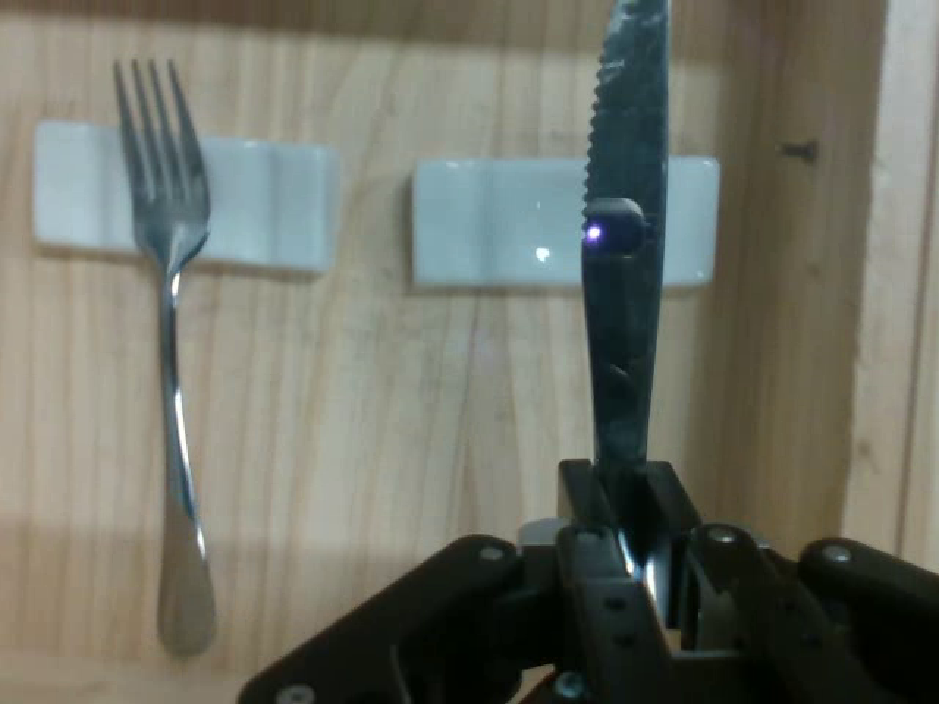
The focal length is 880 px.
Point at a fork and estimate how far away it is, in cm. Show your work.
Location: (169, 367)
Opposite edges: (156, 64), (202, 649)
Apparent size = √((202 − 156)² + (649 − 64)²) = 587 px
True size ≈ 22.0 cm
Distance = focal length × true size / apparent size = 880 × 22.0 / 587 = 33.0 cm
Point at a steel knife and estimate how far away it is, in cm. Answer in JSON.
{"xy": [630, 251], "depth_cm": 16.1}
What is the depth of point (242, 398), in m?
0.335
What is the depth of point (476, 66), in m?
0.331
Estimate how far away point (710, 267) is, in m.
0.311
